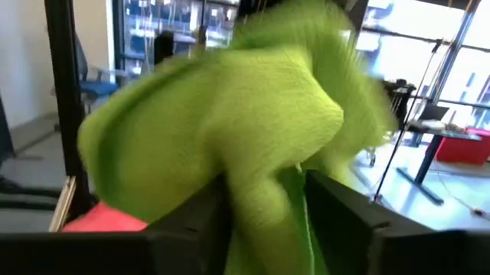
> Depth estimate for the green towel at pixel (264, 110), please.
About 0.094 m.
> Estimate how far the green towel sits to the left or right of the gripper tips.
Left by 0.005 m.
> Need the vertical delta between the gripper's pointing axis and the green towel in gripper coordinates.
Up by 0.032 m.
